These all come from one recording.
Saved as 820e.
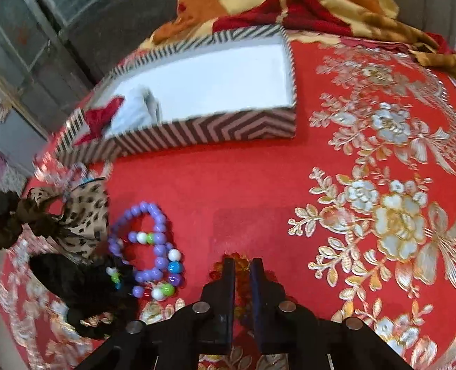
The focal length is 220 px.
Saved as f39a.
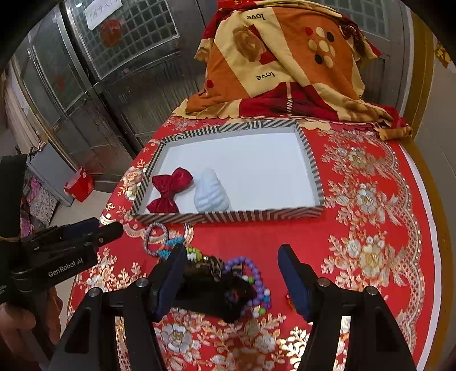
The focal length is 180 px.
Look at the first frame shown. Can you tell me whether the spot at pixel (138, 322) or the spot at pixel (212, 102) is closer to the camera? the spot at pixel (138, 322)
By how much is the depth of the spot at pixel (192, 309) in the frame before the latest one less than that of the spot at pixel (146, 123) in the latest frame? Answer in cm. 88.2 cm
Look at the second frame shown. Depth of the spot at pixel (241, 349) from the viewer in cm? 17.0 cm
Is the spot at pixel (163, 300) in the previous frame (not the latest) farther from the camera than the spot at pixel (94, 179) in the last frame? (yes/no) no
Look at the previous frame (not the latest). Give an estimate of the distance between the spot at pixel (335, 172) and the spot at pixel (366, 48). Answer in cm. 28.7 cm
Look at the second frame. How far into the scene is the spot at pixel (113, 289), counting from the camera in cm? 24.7 cm
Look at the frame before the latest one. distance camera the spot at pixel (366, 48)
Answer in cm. 25.4 cm
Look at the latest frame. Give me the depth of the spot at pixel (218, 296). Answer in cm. 17.2 cm
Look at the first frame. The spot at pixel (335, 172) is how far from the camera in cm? 15.6 cm
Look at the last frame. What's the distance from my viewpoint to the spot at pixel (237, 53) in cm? 39.5 cm
